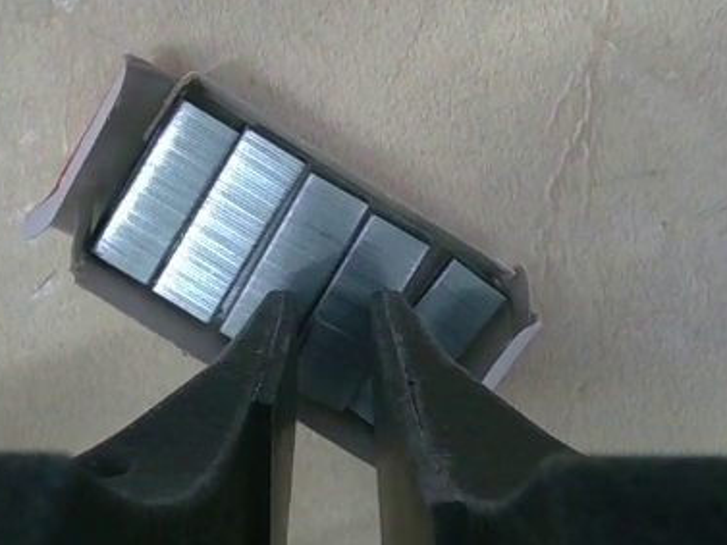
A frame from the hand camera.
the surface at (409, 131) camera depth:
15.3 cm.
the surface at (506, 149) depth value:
15.4 cm.
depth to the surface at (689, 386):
16.6 cm.
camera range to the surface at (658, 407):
16.7 cm.
